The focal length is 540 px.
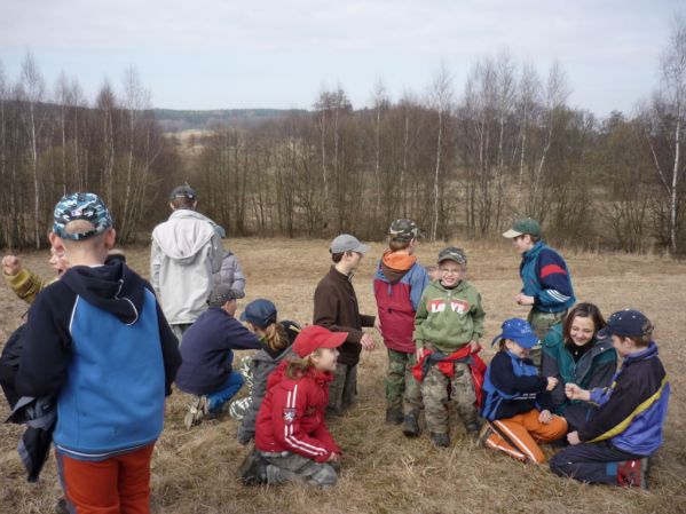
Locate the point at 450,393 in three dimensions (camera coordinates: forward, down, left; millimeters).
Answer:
(4470, 1119, -884)

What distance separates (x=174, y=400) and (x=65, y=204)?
3455mm

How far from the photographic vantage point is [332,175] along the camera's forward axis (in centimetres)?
2836

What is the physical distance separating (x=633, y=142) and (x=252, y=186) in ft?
61.6

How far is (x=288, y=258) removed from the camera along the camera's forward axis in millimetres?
20263

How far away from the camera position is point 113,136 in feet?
80.1

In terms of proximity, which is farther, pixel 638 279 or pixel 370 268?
pixel 370 268

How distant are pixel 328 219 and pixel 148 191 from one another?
908 centimetres

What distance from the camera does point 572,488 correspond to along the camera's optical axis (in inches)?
145

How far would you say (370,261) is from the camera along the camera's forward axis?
18.3m

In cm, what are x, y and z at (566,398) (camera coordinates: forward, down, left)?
(453, 118, -186)

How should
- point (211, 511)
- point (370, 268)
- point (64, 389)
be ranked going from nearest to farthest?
point (64, 389) < point (211, 511) < point (370, 268)

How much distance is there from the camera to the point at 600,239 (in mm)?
24169

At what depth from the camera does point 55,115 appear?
2324 centimetres

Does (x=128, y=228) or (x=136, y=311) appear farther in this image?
(x=128, y=228)

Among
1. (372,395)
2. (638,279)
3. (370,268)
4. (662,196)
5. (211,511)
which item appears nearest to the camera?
(211,511)

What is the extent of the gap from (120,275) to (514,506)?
110 inches

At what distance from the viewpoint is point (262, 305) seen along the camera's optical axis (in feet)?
14.4

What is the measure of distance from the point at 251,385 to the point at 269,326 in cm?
65

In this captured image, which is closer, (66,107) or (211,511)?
(211,511)

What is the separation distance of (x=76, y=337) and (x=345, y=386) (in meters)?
3.25

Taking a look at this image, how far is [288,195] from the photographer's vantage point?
29372 millimetres

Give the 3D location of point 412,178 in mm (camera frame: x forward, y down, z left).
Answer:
(26910, -3909, -3454)
